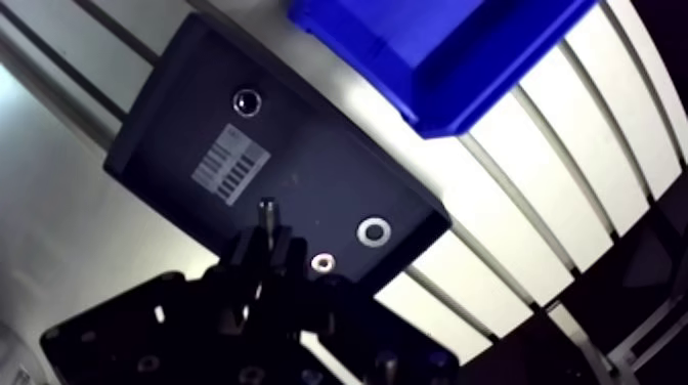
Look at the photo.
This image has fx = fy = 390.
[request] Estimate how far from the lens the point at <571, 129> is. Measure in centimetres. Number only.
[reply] 24.9
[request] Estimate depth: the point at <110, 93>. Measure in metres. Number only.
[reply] 0.241
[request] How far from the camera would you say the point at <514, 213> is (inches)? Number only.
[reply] 11.0
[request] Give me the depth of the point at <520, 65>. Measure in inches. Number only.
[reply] 6.6
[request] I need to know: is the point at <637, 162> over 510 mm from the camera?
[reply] No
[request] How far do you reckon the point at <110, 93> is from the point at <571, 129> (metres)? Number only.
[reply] 0.338
